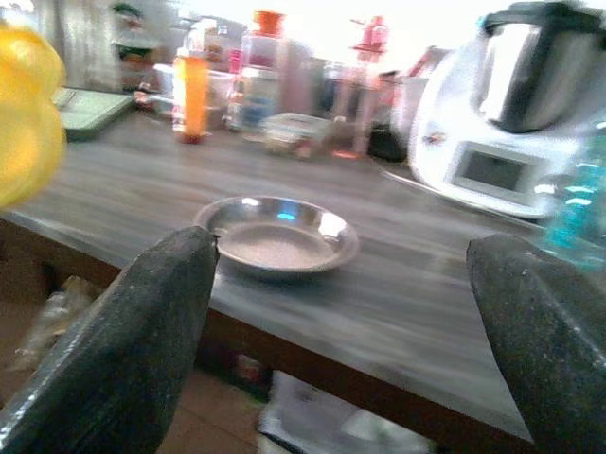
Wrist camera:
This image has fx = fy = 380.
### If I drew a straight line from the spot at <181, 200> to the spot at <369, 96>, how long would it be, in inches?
I get 17.8 inches.

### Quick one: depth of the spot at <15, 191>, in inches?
Close to 7.7 inches.

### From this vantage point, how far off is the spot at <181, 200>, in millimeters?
It's 496 millimeters away.

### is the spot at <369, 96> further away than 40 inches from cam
No.

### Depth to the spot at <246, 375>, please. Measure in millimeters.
About 1050 millimeters.

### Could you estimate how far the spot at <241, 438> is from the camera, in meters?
Roughly 0.935 meters from the viewpoint.

